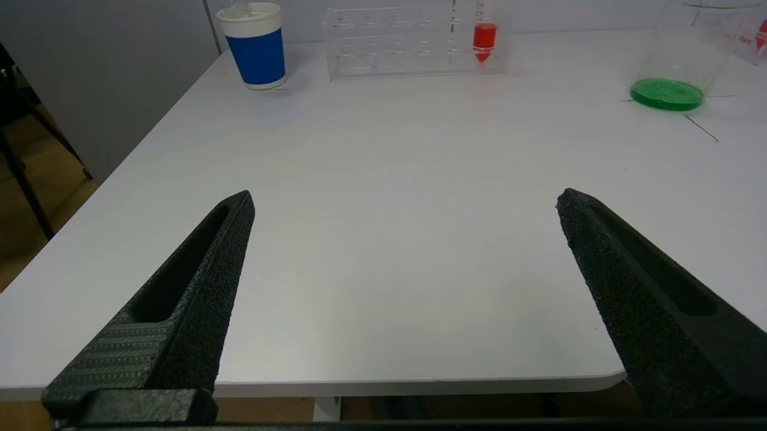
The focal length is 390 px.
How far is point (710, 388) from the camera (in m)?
0.064
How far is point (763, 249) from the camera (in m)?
0.269
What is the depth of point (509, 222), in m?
0.303
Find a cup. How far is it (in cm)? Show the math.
Location: (251, 21)
Opposite edges: (231, 49), (282, 43)
Span in the image = √((282 - 231)² + (49 - 43)²) = 51 px
Actual span ≈ 6.5 cm
Distance from the camera = focal length × actual span / span in the image = 390 × 6.5 / 51 = 49.7 cm
